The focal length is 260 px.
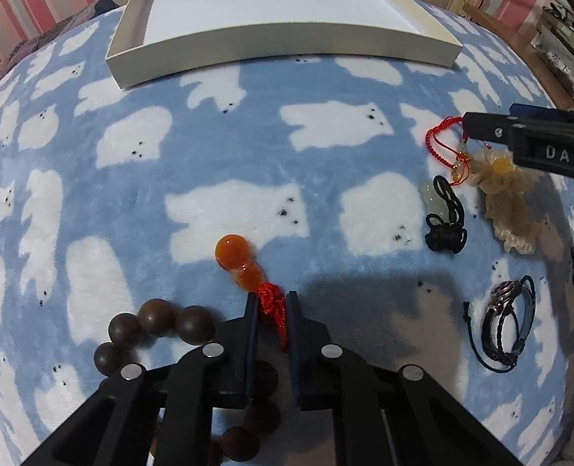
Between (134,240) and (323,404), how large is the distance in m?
0.122

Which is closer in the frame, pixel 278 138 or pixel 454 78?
pixel 278 138

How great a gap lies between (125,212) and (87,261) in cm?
3.7

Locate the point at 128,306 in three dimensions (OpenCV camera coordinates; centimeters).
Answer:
(-8.3, 3.9, 11.7)

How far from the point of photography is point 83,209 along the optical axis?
0.128 meters

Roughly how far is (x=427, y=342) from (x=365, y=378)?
85mm

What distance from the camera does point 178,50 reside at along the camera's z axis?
0.144 meters

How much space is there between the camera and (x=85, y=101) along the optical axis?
0.498 feet

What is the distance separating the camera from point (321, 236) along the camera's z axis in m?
0.138

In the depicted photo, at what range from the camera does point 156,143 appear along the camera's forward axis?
14.6cm

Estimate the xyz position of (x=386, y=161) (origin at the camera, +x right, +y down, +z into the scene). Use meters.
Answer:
(0.064, -0.046, 0.157)

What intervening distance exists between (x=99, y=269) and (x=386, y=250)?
161 mm

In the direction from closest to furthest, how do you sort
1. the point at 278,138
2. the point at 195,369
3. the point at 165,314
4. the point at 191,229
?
the point at 195,369
the point at 165,314
the point at 191,229
the point at 278,138

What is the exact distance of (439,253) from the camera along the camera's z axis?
142 millimetres

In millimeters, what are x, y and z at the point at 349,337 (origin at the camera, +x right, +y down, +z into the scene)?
(32, 53, 124)

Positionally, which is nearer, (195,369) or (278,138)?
(195,369)

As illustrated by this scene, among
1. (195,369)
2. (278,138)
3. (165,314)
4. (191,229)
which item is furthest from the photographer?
(278,138)

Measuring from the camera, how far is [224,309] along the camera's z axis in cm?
12.3

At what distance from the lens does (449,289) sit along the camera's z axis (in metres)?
0.136

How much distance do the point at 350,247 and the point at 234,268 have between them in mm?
61

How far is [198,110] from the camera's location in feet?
0.513

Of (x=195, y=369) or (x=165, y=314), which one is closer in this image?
(x=195, y=369)

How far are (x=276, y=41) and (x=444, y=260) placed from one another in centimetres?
19.2
